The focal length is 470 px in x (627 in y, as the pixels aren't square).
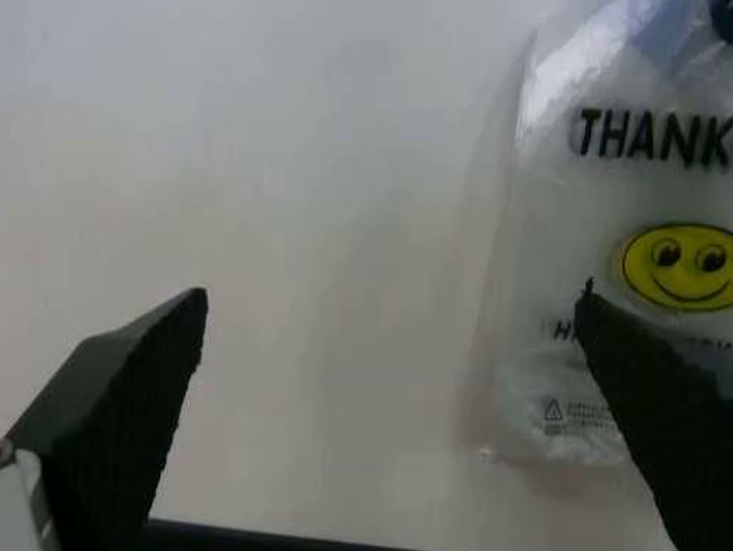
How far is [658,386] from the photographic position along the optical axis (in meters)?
0.094

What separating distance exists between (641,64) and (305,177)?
301mm

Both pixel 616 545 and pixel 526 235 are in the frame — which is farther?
pixel 616 545

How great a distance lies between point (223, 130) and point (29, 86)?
19.2 centimetres

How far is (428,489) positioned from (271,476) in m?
0.191

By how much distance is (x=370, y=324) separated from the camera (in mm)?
505

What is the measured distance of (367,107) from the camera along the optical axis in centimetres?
45.0

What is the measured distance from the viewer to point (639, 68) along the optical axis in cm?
40.4

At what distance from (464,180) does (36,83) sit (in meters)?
0.422

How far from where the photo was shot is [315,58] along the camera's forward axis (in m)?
0.440

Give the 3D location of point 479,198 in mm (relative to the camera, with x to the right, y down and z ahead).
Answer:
(111, -56, 469)

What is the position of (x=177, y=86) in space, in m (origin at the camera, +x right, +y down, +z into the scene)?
(-0.181, -0.135, 0.448)

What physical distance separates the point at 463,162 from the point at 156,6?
0.305 meters

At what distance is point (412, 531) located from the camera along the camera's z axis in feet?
1.878

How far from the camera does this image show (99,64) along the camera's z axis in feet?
1.456

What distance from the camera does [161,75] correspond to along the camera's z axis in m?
0.445

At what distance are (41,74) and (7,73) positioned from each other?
33mm

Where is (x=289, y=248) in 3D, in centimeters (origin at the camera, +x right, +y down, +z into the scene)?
(-7.9, -2.1, 48.6)

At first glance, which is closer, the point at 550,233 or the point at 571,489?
the point at 550,233

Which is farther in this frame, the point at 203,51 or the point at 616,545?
the point at 616,545

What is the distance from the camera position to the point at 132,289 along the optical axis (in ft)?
1.643
